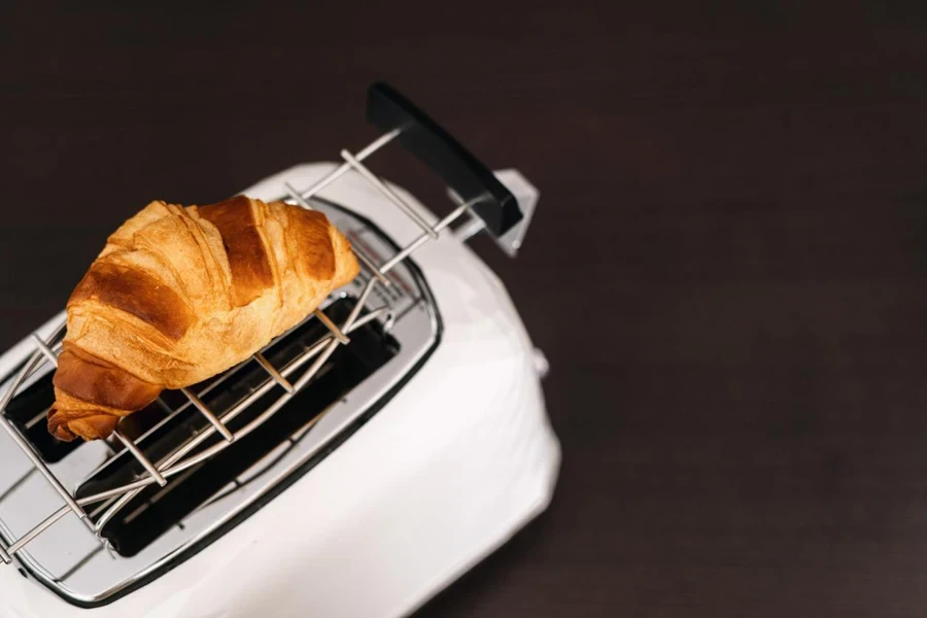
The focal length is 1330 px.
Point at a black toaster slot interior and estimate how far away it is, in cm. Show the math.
Position in the image: (247, 449)
Edge pixels: (102, 533), (380, 325)
Size in pixels = √((380 − 102)² + (533 − 325)²) = 347 px
True size ≈ 14.2 cm
Depth = focal length × true size ÷ size in pixels = 1330 × 14.2 ÷ 347 = 54.4 cm
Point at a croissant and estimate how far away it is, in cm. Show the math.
Position in the image: (187, 304)
Edge pixels: (55, 384), (327, 217)
Size in pixels = √((327 − 55)² + (384 − 217)²) = 319 px
True size ≈ 12.0 cm
Depth = focal length × true size ÷ size in pixels = 1330 × 12.0 ÷ 319 = 50.0 cm
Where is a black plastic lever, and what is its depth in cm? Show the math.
Position in the image: (443, 157)
Edge pixels: (371, 89), (517, 222)
Size in pixels = √((517 − 371)² + (222 − 89)²) = 197 px
True size ≈ 8.5 cm
Depth = focal length × true size ÷ size in pixels = 1330 × 8.5 ÷ 197 = 57.4 cm
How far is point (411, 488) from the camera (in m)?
0.573
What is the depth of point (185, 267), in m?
0.494
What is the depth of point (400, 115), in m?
0.575
